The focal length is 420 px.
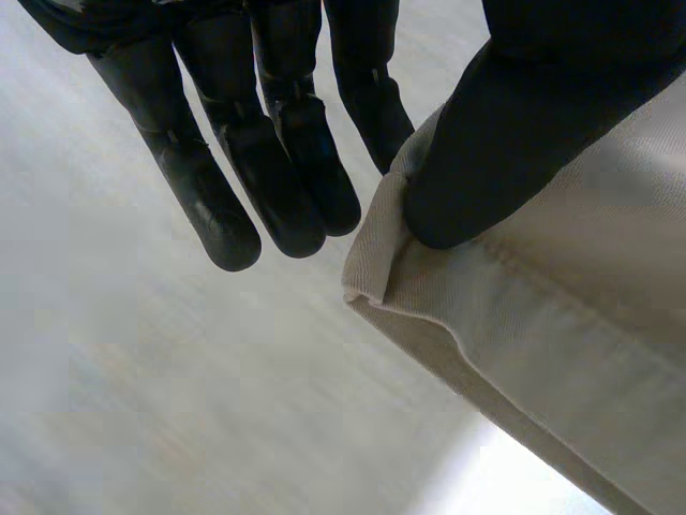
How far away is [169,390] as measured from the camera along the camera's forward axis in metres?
0.526

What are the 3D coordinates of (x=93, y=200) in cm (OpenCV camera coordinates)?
(-32.6, -8.0, 54.5)

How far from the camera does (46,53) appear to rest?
563mm

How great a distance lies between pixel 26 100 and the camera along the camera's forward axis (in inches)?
21.64

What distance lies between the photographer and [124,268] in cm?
53.9

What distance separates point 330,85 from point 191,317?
0.386 metres

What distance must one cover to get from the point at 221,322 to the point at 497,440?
1.221 feet

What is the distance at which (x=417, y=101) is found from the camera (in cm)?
63.9

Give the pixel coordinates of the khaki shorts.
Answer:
[557, 322]

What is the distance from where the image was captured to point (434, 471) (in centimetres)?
56.0

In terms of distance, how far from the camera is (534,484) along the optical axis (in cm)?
40.0

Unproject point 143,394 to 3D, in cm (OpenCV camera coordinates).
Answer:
(-25.0, 16.6, 52.1)

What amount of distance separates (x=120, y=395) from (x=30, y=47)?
1.564ft

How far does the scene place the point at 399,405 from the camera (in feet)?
1.864

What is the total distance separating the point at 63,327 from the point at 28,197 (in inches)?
6.83
